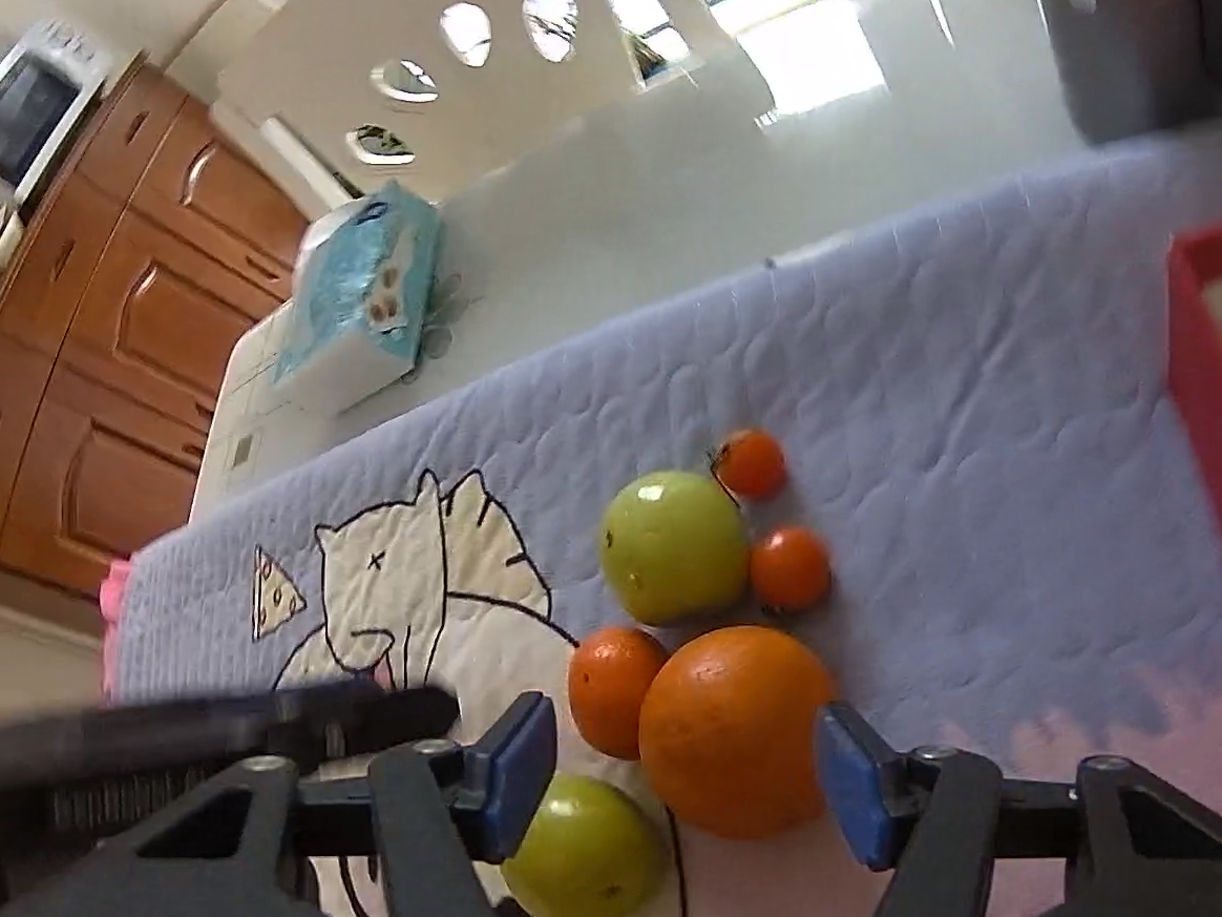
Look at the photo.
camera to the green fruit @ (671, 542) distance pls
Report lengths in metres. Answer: 0.223 m.
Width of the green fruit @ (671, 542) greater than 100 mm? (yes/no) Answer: No.
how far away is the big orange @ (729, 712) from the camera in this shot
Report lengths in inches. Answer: 7.4 in.
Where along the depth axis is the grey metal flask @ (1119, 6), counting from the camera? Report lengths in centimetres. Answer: 17.8 cm.
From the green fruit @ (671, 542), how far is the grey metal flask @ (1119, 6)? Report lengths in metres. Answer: 0.223 m.
